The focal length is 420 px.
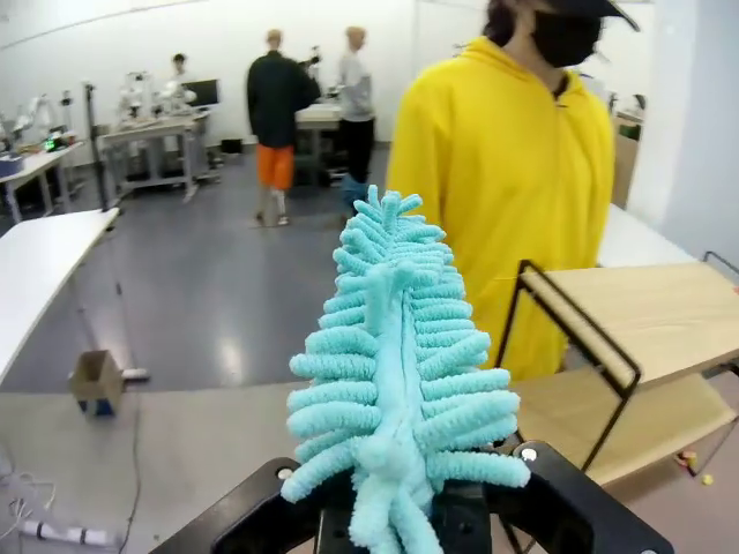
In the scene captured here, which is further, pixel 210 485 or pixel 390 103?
pixel 390 103

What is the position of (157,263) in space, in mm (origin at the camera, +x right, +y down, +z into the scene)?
(-1668, -263, 2849)

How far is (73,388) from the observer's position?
1499 mm

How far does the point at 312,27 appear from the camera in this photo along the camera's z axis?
443.4 cm

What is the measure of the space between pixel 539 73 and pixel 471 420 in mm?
680

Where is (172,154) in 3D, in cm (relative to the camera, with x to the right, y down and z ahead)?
(-260.9, -183.6, 464.3)

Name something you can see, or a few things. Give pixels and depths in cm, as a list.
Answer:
- fluffy turquoise duster [393,382]: 10.1 cm

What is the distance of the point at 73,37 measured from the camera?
3.557 meters

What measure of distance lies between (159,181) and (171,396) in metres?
3.090

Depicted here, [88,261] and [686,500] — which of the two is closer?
[686,500]

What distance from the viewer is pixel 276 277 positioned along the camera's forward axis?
109.09 inches

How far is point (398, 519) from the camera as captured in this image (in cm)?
7.8

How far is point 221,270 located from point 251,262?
0.229m

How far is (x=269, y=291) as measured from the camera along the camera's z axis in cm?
262.4

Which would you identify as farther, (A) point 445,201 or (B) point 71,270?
(B) point 71,270

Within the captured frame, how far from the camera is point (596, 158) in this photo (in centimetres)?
66.5

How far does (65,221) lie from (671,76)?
276.4 centimetres

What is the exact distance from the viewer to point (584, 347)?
36.6 centimetres
